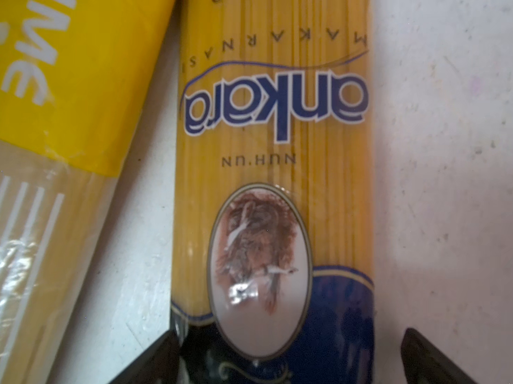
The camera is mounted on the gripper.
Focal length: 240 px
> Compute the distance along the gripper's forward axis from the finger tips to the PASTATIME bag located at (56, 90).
Approx. 3.3 centimetres.
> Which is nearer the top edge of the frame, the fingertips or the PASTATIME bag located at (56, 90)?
The PASTATIME bag located at (56, 90).
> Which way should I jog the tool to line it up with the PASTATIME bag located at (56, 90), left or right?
Left.
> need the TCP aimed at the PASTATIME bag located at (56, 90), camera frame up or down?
Up.
